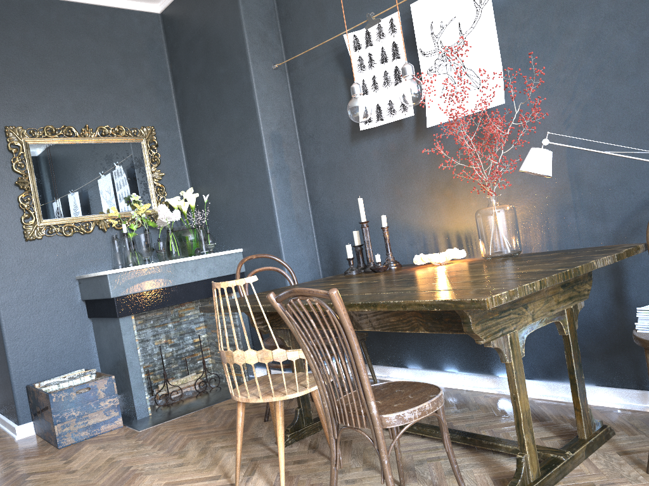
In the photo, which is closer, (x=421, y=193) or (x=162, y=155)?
(x=421, y=193)

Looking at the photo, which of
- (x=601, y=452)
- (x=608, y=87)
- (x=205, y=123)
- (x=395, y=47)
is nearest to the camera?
(x=601, y=452)

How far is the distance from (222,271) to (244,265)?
18 cm

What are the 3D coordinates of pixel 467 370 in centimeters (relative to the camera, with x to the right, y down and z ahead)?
(79, 65, 309)

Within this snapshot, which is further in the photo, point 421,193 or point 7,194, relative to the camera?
point 7,194

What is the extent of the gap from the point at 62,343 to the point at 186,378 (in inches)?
34.1

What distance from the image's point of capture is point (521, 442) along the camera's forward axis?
1841mm

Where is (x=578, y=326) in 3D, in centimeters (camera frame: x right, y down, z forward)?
(117, 34, 258)

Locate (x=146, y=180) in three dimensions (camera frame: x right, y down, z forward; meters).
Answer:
(-1.36, -0.55, 4.30)

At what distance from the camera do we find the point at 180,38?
170 inches

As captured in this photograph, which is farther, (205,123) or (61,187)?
(205,123)

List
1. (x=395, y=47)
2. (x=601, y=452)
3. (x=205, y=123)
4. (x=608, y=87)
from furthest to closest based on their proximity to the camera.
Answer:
1. (x=205, y=123)
2. (x=395, y=47)
3. (x=608, y=87)
4. (x=601, y=452)

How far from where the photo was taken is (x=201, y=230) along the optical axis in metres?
4.12

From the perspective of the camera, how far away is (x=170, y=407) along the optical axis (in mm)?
3730

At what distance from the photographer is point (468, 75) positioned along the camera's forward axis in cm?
271

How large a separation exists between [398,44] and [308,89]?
35.3 inches

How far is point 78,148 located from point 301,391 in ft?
9.09

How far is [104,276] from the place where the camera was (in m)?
3.52

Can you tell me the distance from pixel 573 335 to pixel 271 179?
2221 mm

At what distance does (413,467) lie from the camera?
2210mm

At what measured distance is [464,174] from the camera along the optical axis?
293 centimetres

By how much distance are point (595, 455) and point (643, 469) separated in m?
0.18

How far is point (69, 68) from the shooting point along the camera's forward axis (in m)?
4.03
